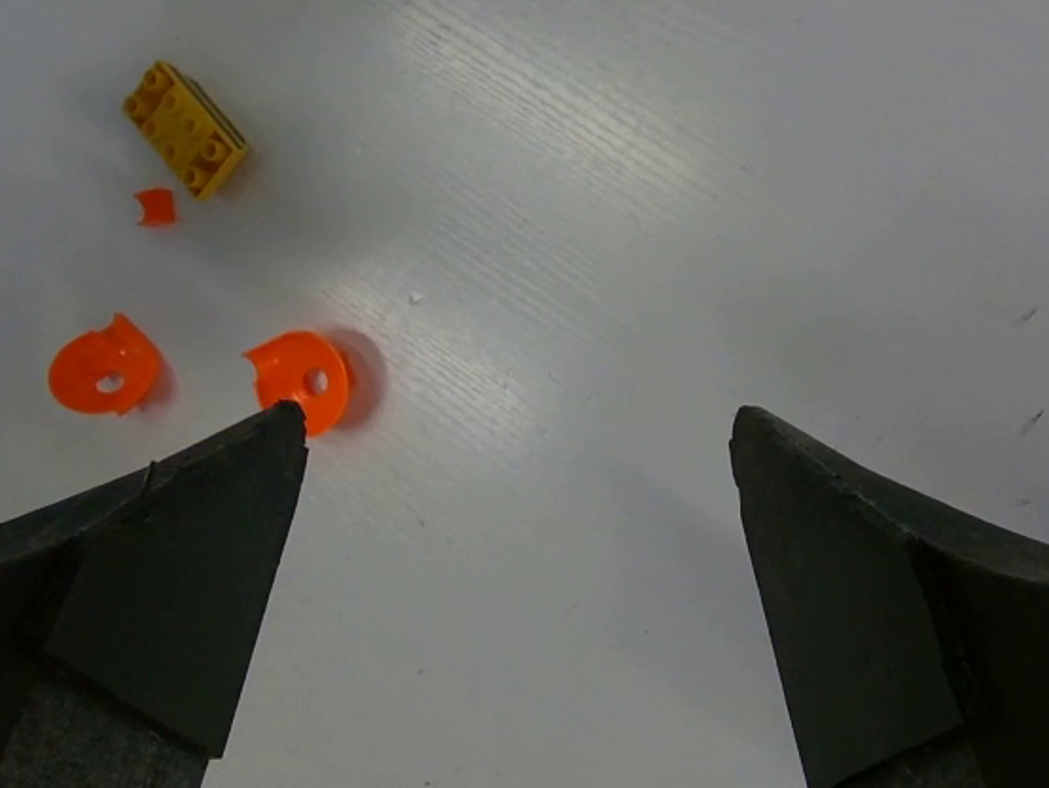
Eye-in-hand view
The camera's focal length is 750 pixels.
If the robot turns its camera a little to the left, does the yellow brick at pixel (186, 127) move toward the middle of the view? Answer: yes
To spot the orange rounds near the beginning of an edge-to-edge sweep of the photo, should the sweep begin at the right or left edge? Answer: left
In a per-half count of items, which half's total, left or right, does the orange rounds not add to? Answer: right
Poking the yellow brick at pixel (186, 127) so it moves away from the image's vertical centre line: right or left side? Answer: right
